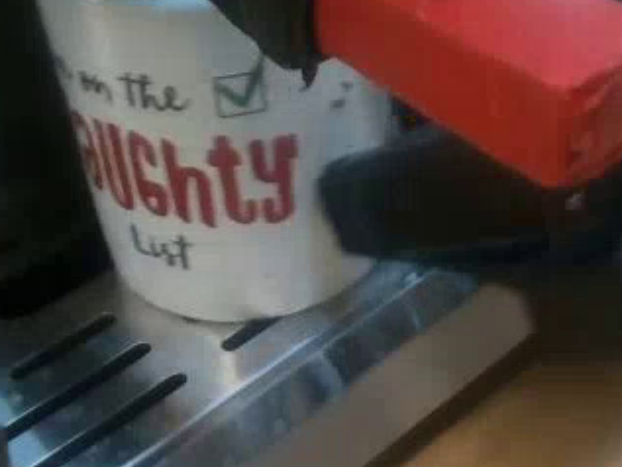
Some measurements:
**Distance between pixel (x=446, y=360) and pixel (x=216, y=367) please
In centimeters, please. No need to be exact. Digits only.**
6

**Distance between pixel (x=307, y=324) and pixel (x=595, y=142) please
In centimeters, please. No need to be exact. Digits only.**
17

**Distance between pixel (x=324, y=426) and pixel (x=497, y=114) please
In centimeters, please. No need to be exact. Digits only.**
17

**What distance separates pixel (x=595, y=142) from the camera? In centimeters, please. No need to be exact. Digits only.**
14

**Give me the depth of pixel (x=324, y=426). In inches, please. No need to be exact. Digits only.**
12

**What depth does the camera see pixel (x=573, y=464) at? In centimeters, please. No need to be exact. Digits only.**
33

